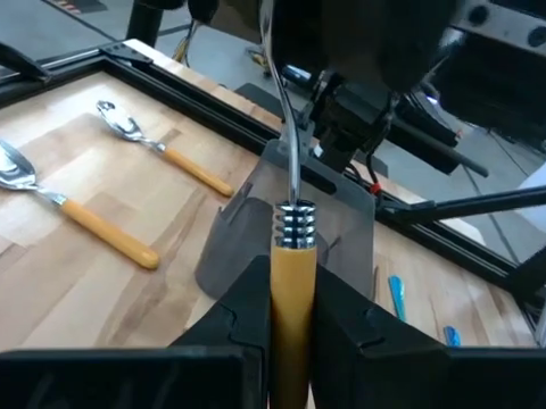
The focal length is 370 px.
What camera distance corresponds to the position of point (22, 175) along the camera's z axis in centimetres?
30.3

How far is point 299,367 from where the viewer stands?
0.080 m

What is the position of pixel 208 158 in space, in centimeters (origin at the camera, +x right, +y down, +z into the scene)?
(-8.6, -6.1, 48.2)

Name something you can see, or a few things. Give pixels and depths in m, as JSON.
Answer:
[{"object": "orange-handled spoon", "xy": [291, 267], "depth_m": 0.080}]

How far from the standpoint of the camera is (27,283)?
0.247m

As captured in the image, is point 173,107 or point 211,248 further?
point 173,107

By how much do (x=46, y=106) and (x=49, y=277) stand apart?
238 mm

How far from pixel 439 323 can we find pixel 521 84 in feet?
1.242

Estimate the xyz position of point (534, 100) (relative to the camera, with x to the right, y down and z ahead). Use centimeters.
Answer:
(9.6, -3.8, 14.1)

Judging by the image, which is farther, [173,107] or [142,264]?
[173,107]

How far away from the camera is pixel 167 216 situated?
0.365 meters

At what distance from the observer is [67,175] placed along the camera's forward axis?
34.0 cm

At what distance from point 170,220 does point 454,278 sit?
426mm

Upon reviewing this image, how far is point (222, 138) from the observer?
0.541 metres

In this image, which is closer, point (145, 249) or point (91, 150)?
point (145, 249)

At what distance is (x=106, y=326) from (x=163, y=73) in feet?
1.421

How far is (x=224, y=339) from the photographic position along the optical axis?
0.196 feet

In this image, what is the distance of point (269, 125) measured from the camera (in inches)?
25.08
